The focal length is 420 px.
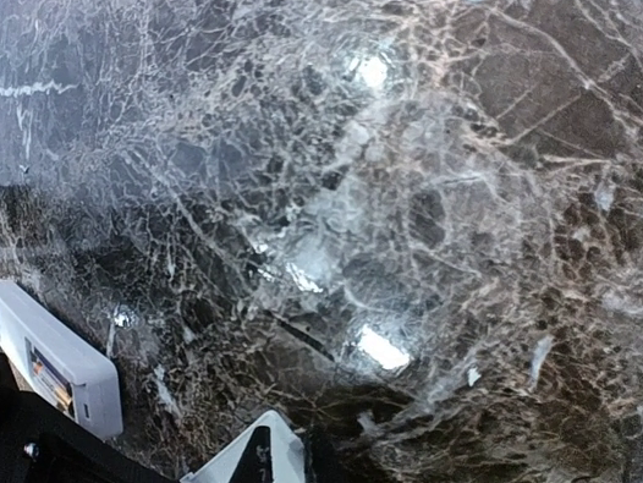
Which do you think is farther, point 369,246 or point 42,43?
point 42,43

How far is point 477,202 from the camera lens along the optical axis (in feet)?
0.239

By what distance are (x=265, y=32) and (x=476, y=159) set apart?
6.0cm

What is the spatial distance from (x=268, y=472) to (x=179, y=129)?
94mm

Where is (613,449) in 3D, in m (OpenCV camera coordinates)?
(0.056, 0.039, 0.060)

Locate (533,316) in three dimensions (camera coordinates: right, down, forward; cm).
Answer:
(3.8, 1.4, 6.9)

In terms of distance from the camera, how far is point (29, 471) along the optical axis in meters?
0.094

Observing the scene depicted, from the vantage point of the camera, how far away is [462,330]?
7.6 centimetres

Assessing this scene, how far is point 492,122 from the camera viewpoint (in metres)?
0.069

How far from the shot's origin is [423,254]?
3.12 inches

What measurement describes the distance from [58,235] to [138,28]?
0.105 metres

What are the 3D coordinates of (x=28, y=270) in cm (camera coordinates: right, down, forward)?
(-16.8, 1.8, 20.0)

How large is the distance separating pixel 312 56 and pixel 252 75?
1.8 cm

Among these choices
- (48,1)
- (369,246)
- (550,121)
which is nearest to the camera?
(550,121)

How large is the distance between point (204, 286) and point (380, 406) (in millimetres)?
58

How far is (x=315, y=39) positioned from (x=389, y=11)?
0.061ft

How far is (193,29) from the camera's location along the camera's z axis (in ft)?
0.354

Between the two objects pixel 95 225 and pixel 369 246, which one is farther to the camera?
pixel 95 225

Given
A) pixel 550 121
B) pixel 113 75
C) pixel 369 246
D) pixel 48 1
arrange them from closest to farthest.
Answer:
1. pixel 550 121
2. pixel 369 246
3. pixel 113 75
4. pixel 48 1

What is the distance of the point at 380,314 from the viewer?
85mm

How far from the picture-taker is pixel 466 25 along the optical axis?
0.227 feet

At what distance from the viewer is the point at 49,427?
11.0 centimetres
